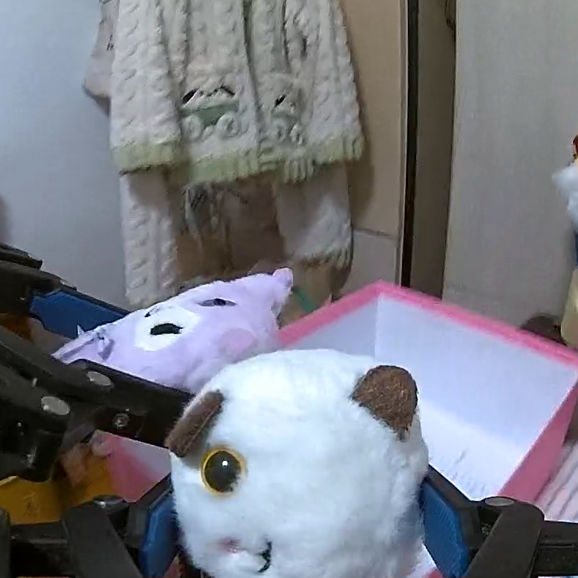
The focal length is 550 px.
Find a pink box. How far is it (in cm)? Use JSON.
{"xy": [550, 431], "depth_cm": 33.1}
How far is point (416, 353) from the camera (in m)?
0.485
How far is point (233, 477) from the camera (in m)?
0.104
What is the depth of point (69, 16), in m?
1.187
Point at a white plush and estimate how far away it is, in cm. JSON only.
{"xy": [301, 483], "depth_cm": 10.3}
